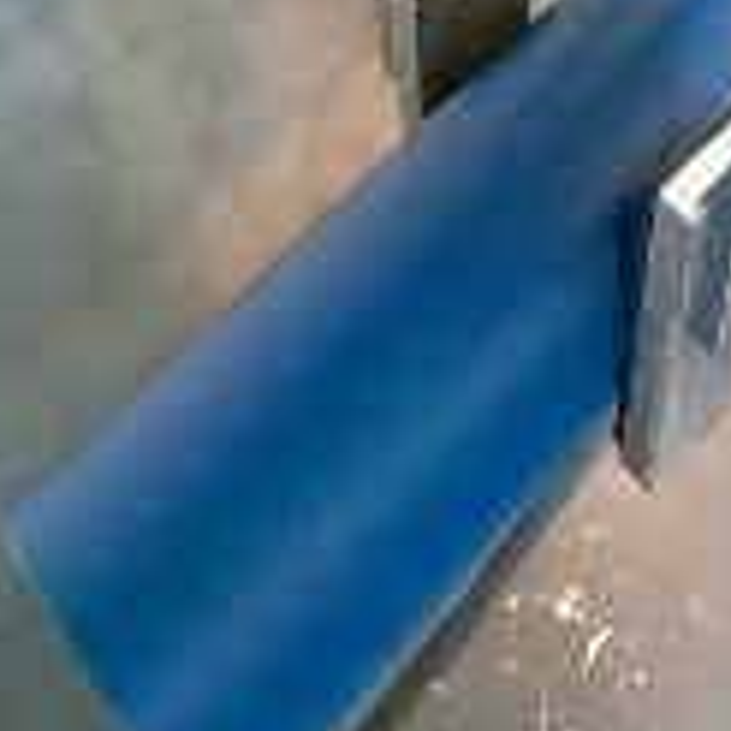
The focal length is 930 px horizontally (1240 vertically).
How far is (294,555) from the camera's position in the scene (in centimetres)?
10.7

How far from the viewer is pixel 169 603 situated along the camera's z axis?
0.336 ft

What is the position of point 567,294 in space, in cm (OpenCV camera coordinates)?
(2.7, -0.7, 12.3)

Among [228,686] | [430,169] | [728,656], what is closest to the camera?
[228,686]

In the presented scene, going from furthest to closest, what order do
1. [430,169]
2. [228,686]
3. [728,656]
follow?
[728,656], [430,169], [228,686]

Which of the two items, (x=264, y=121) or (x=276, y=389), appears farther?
(x=264, y=121)

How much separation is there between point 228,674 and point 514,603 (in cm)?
21.3

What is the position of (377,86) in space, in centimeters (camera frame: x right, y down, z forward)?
(0.5, -6.5, 30.4)

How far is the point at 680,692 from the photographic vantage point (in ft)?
0.919

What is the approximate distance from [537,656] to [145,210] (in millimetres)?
155

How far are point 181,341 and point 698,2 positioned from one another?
170mm

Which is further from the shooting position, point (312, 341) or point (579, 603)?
point (579, 603)

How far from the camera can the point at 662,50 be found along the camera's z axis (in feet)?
0.439

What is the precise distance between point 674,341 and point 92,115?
19.2 centimetres

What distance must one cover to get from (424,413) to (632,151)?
0.043m

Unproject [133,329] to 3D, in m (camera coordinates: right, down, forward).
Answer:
(-0.062, -0.006, 0.265)

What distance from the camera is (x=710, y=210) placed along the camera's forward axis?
108 millimetres

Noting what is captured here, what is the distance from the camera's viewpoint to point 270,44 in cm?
29.0

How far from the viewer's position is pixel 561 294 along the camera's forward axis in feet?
0.403

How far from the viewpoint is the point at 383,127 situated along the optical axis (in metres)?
0.303

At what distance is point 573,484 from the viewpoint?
0.326 m

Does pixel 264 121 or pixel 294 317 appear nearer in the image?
pixel 294 317

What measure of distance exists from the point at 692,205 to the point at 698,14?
0.039m
